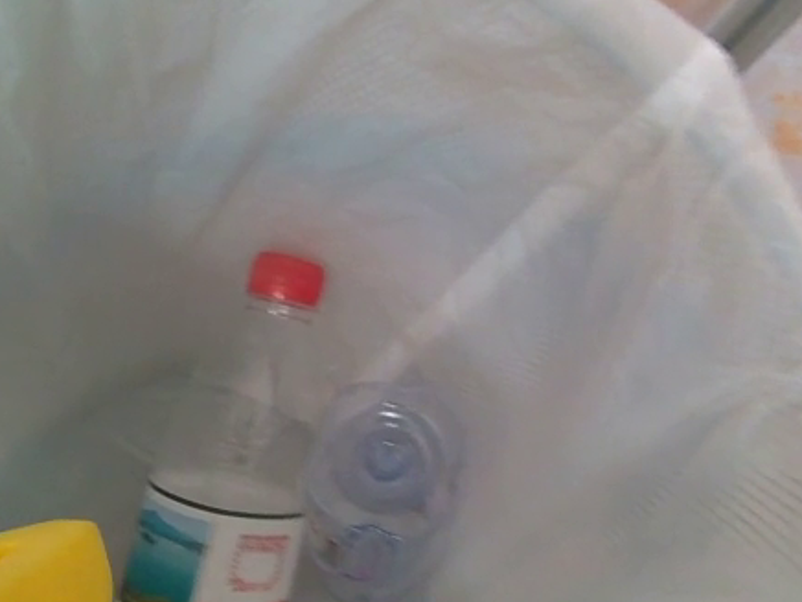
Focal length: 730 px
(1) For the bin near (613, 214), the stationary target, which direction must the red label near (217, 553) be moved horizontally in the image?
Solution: Right
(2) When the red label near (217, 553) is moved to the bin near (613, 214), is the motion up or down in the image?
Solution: Up
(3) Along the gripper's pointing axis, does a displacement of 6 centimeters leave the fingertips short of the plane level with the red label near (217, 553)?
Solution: Yes
